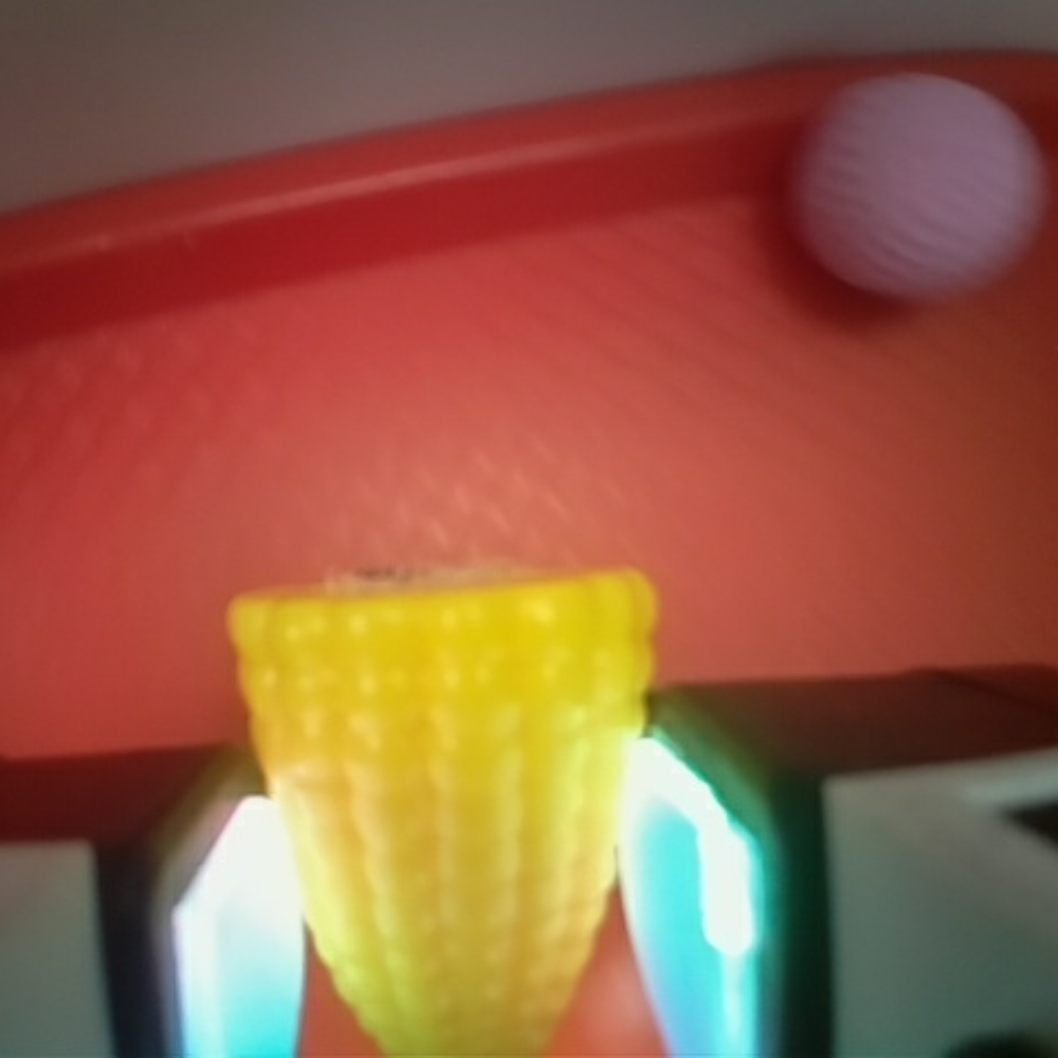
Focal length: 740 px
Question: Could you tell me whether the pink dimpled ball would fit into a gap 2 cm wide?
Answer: No

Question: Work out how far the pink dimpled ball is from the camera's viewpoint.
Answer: Roughly 12.1 cm

